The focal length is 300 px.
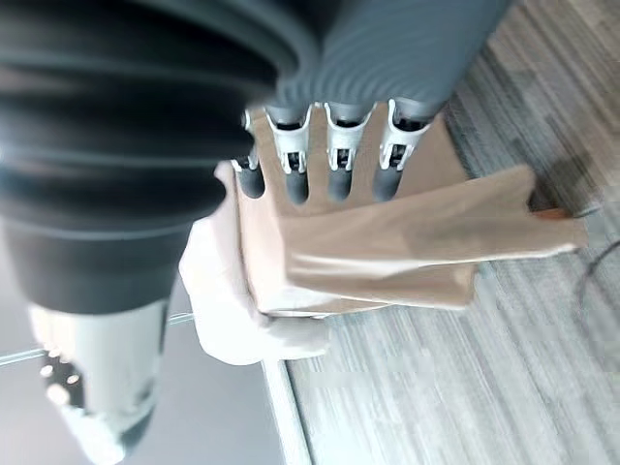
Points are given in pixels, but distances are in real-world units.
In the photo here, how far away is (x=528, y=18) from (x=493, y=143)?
0.21 meters

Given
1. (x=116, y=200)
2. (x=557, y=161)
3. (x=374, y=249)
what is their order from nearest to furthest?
(x=116, y=200)
(x=374, y=249)
(x=557, y=161)

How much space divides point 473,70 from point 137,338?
2.602 ft

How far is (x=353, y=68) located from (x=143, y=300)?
7.2 cm

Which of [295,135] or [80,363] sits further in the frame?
[295,135]

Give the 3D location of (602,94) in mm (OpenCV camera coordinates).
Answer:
(473, -235, 465)

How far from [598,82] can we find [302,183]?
58.5 centimetres

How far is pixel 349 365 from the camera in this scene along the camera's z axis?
129.7cm

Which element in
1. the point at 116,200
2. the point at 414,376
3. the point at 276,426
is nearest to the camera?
the point at 116,200

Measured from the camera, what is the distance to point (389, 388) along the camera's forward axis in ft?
3.51

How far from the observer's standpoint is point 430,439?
0.93m

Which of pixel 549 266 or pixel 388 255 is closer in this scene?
pixel 388 255

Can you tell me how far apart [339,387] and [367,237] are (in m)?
1.22

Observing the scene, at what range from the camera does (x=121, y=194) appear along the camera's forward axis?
2.03 inches

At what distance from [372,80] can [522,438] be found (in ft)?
2.89

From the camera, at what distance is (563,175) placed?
53.1cm

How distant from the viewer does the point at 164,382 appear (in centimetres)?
194.7

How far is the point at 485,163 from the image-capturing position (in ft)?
2.10

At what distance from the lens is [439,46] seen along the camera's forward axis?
0.231 ft

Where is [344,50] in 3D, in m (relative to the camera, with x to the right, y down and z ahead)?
(0.011, -0.044, 0.069)

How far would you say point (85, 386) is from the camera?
0.06 m

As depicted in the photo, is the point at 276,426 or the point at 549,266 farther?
the point at 276,426

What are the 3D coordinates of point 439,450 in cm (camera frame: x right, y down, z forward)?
(42.2, 60.1, 90.3)
